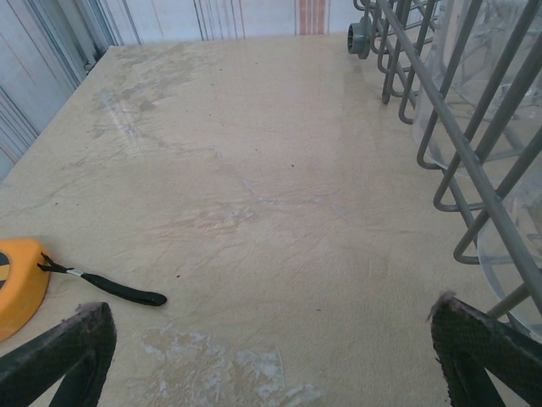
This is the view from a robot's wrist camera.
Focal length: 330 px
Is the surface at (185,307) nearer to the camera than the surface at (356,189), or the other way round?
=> The surface at (185,307)
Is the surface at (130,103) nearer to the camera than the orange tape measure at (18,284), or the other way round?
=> The orange tape measure at (18,284)
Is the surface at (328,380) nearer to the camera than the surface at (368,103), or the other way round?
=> The surface at (328,380)
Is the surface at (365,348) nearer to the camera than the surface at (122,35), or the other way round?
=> The surface at (365,348)
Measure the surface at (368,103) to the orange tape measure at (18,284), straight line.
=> Approx. 27.4 centimetres
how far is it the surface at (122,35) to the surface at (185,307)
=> Approx. 40.5 centimetres
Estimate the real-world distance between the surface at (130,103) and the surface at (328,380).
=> Approx. 28.7 centimetres
